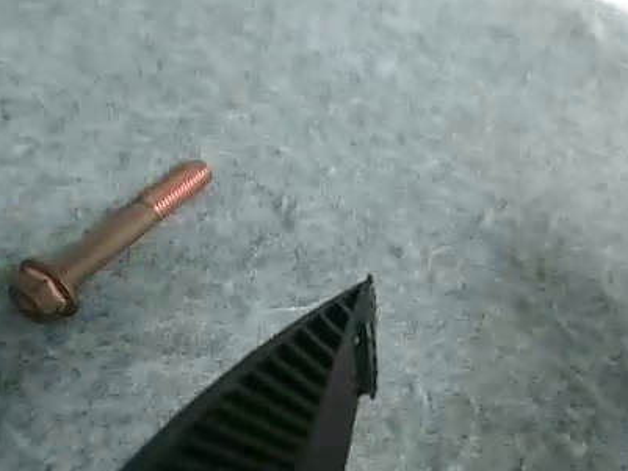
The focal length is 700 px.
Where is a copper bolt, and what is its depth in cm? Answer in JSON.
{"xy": [108, 240], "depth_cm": 21.6}
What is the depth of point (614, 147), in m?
0.352
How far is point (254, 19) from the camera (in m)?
0.311
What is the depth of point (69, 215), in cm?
22.6
